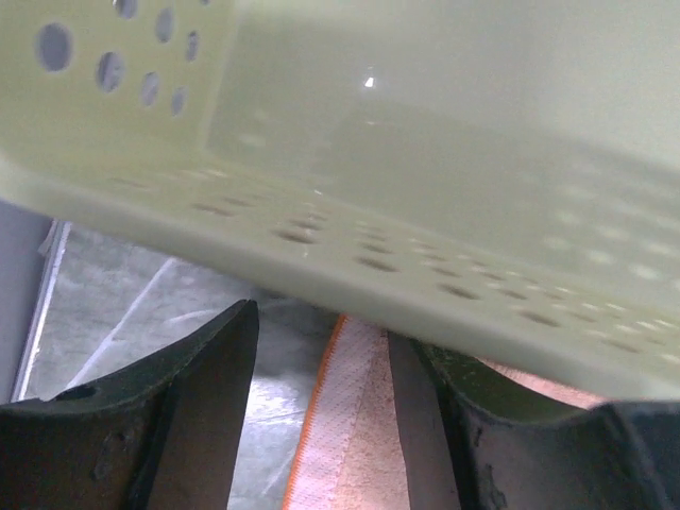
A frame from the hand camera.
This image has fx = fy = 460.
What distance is the spot at pixel (564, 151) from the camera at in metres? Digits only.
Answer:
0.143
farther from camera: the spot at pixel (476, 340) or the spot at pixel (568, 65)?
Answer:
spot at pixel (568, 65)
Determine the distance from the spot at pixel (658, 64) to the spot at pixel (320, 330). (in metres) Digits only.
Answer:
0.134
How far is the spot at pixel (658, 64) from where the picture was taken in metres? Digits only.
Answer:
0.137
How far is it from the spot at pixel (551, 224) over to the spot at pixel (476, 340) in metres? Digits only.
Answer:
0.092
How much distance separates the camera from the spot at pixel (320, 330) in metres? Digits only.
Answer:
0.155
